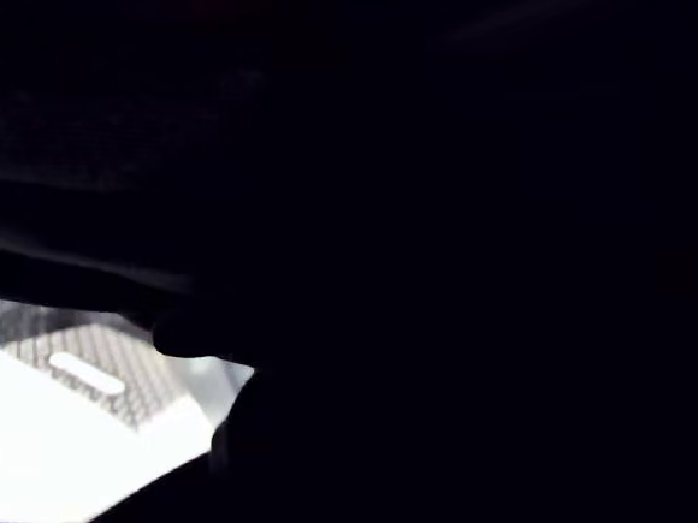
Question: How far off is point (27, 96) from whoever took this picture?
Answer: 7.2 cm

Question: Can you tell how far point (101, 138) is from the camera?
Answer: 7.3 cm

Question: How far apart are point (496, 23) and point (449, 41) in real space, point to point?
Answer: 0.8 cm

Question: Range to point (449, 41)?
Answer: 6.4 cm

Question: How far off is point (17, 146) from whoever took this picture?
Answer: 7.5 cm

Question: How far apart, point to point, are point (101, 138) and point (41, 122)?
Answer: 1.2 cm

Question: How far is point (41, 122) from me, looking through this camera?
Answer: 7.3 cm

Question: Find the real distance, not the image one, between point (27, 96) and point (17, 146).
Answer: 1.0 cm

